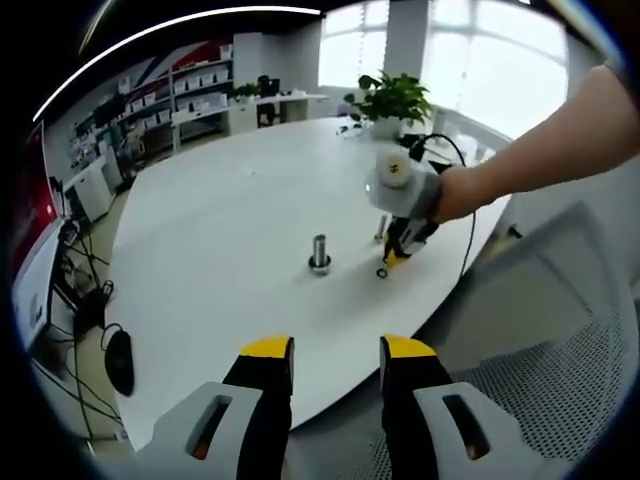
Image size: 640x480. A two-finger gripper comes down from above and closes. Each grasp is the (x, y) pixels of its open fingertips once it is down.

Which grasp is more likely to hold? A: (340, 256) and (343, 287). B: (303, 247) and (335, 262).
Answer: B

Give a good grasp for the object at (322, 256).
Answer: [[304, 256], [334, 252]]

